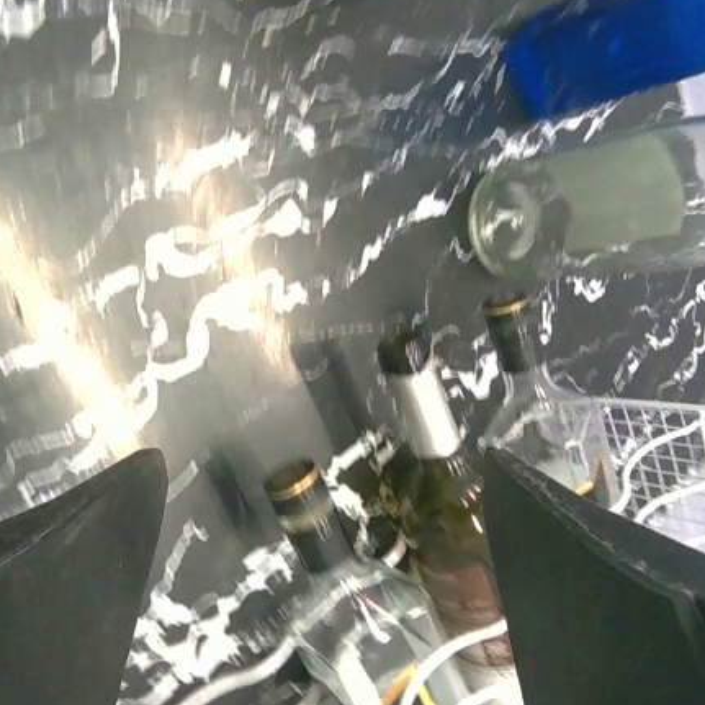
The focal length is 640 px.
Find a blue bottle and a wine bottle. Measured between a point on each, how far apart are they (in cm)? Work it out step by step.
Blue bottle: at (627, 36), depth ≈ 38.6 cm
Wine bottle: at (678, 195), depth ≈ 33.4 cm
Difference in the image plane ≈ 11.2 cm
Depth difference = 38.6 - 33.4 = 5.2 cm
Total distance = sqrt(difference in the image plane^2 + depth difference^2) = sqrt(11.2^2 + 5.2^2) = 12.3 cm
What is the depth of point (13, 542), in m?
0.089
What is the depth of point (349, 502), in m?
0.400
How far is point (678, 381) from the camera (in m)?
0.620
